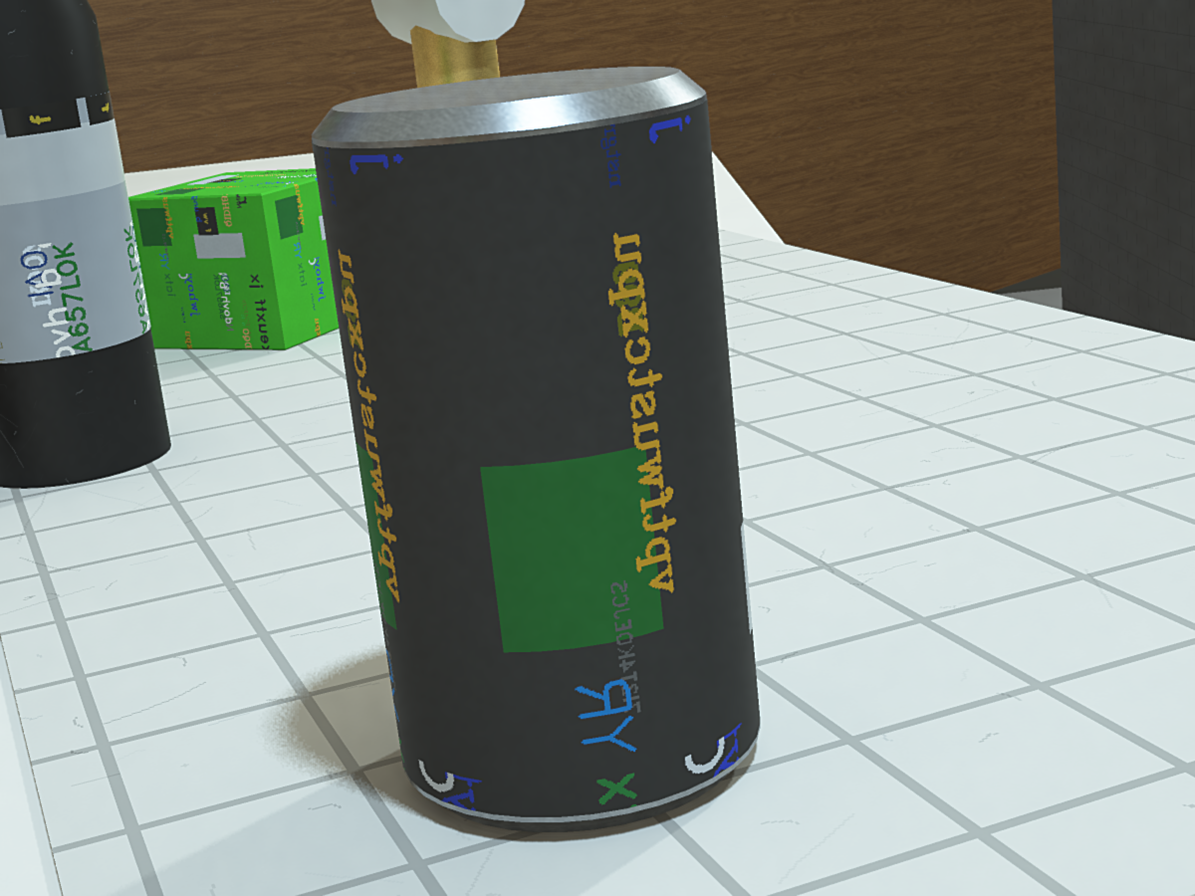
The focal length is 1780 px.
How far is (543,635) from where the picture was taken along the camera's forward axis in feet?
0.942

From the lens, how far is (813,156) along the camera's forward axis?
4.568 meters

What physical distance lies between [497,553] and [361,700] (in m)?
0.093

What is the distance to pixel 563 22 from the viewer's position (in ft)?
12.947

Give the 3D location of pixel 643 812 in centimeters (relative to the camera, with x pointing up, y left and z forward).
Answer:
(-6.1, -0.8, 29.9)

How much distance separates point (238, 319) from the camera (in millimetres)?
719

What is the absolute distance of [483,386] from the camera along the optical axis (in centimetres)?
27.7

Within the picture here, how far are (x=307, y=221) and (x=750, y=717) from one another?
45.6 centimetres

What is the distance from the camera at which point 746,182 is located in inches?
173.74

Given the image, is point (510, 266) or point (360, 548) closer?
point (510, 266)

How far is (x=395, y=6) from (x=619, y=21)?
325.9cm

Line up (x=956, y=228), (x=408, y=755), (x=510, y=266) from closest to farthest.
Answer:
(x=510, y=266) → (x=408, y=755) → (x=956, y=228)

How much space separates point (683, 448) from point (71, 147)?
0.311 m

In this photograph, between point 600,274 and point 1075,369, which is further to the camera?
point 1075,369

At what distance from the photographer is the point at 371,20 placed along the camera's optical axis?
3606mm

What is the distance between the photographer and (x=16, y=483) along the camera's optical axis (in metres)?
0.552

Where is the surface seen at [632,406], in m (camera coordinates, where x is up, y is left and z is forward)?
(0.007, -0.006, 0.281)
